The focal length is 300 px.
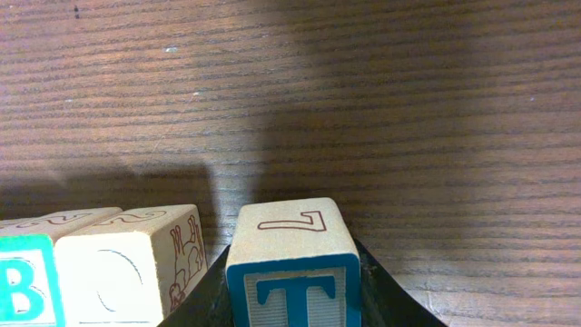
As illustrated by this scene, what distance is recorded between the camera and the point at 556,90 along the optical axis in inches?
3.47

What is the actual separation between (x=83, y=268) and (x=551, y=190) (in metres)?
0.140

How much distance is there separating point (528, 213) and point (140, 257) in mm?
117

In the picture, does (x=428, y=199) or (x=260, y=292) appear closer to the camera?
(x=260, y=292)

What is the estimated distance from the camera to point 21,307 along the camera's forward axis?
0.085 metres

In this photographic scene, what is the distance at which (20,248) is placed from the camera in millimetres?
82

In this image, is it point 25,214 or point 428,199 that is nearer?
point 428,199

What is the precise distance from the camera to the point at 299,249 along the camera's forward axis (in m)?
0.069

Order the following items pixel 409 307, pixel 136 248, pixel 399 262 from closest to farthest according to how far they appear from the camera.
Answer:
pixel 409 307 → pixel 136 248 → pixel 399 262

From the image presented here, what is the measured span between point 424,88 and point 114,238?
10.1 cm

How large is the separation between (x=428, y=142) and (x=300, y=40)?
2.08 inches

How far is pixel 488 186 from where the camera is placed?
3.67 inches

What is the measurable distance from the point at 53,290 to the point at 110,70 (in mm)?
73

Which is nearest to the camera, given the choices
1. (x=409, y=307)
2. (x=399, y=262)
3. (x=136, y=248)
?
(x=409, y=307)

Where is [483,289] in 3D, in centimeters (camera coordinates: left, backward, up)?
(-6.5, -9.7, -4.2)

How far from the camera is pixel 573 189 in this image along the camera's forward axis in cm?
9.0

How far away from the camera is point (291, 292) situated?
0.223 feet

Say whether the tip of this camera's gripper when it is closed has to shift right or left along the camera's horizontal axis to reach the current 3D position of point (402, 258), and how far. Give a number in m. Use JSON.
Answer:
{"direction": "right", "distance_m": 0.039}

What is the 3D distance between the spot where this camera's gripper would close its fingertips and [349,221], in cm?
2.7

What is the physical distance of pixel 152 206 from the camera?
10.9 cm

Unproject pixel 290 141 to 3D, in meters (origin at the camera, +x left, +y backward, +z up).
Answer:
(-0.001, -0.100, 0.007)

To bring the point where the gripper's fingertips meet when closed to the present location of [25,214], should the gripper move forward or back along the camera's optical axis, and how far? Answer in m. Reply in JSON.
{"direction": "forward", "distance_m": 0.022}

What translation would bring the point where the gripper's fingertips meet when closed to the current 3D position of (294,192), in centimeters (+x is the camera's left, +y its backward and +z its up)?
(-0.3, -0.7, 2.5)

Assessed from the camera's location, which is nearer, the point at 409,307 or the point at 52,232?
the point at 409,307

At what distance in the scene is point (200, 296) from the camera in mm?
62

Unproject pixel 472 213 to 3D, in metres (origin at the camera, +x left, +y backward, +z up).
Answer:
(-0.060, -0.095, -0.017)

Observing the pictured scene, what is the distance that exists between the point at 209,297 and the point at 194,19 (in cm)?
8.7
